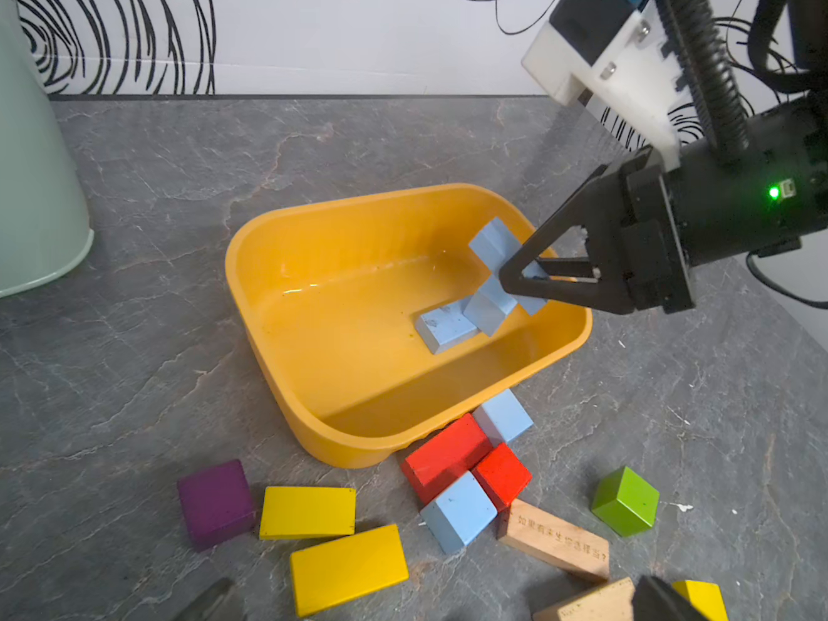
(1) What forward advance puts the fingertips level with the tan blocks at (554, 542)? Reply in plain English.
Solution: Around 12.7 centimetres forward.
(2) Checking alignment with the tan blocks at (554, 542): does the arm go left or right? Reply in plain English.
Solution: I'm going with right.
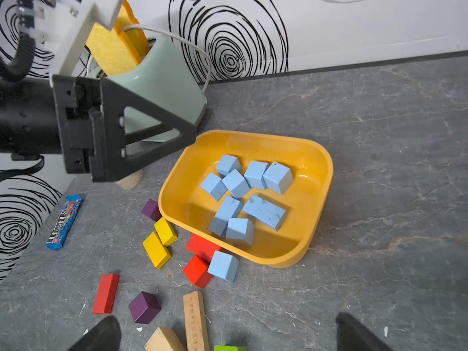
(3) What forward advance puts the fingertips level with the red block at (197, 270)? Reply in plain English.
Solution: Around 17.4 centimetres forward.
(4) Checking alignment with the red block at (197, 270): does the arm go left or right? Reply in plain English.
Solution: I'm going with left.
